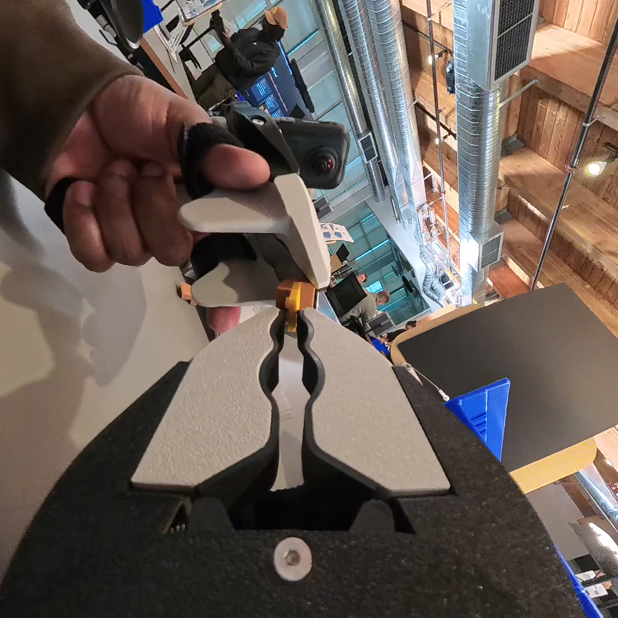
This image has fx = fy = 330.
(1) What depth would a depth sensor at the camera report for the brown brick at x=305, y=291?
Solution: 0.14 metres
(2) Estimate how far from the lens the point at x=512, y=143 is.
Solution: 4.09 metres
(3) At what distance from the camera does the point at x=140, y=225 appear?
Solution: 0.17 metres
(4) Which one is closer to the lens, the point at x=425, y=52 or the point at x=461, y=125, in this image?
Solution: The point at x=461, y=125
(5) What is the depth value of the point at x=612, y=604?
Solution: 4.57 metres
(6) Please determine how far apart the brown brick at x=305, y=291 and the point at x=487, y=502 are.
Solution: 0.10 metres
(7) Which is nearer in depth, the point at x=581, y=277 or the point at x=487, y=502?
Solution: The point at x=487, y=502
(8) Now find how far the point at x=461, y=125 is from the point at x=425, y=52.
Solution: 2.30 metres
